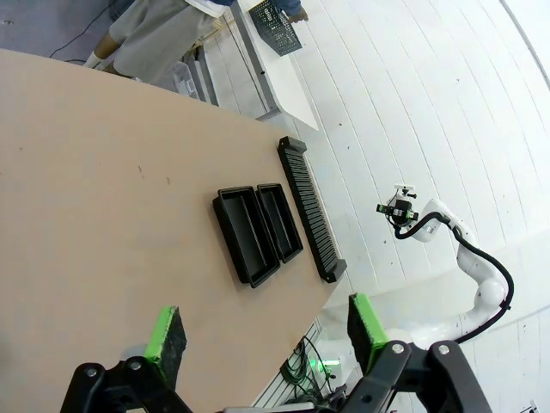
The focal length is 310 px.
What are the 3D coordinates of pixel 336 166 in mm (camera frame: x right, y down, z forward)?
(439, -304, 2104)

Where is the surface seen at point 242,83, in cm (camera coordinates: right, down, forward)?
(-25.8, -107.6, 246.0)

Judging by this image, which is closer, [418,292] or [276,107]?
[276,107]

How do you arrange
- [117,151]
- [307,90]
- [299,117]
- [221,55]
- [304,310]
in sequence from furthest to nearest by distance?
[221,55], [307,90], [299,117], [304,310], [117,151]

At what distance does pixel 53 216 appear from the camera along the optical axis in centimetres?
28.2

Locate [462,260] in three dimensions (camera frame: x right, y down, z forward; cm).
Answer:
(57.2, 15.1, 80.4)

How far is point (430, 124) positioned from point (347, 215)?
848mm

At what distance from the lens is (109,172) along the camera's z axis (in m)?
0.373

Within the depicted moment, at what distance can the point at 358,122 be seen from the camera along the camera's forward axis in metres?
2.000

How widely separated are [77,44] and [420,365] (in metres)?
2.058

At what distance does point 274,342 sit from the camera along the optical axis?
60.1 centimetres

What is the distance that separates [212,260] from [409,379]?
45.0cm

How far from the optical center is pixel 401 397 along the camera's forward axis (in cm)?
201.2

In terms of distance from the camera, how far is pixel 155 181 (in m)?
0.452

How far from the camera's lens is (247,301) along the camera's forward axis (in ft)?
1.862

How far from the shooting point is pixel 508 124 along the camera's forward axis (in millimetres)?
1556

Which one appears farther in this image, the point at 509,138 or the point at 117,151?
the point at 509,138

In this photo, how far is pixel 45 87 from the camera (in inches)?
11.72

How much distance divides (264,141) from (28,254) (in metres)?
0.738

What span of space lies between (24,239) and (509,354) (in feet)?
8.570

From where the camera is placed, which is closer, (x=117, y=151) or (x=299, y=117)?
(x=117, y=151)

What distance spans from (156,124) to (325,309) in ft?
6.719

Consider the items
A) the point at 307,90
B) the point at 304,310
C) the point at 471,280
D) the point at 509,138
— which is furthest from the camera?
the point at 307,90
